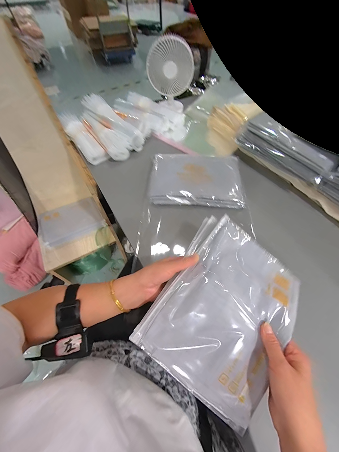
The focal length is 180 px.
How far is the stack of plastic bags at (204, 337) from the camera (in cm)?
31.9
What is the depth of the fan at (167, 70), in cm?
72.1
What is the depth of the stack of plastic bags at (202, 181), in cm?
60.0
